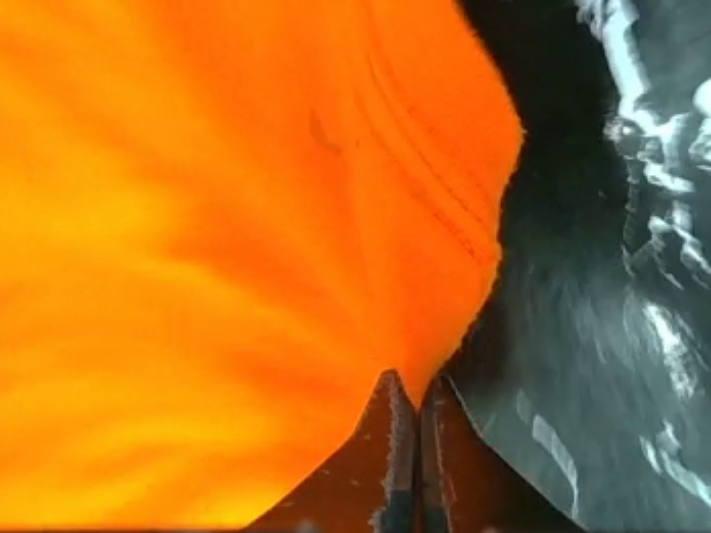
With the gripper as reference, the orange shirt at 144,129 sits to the left.
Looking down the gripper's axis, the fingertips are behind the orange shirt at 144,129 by 71 mm.
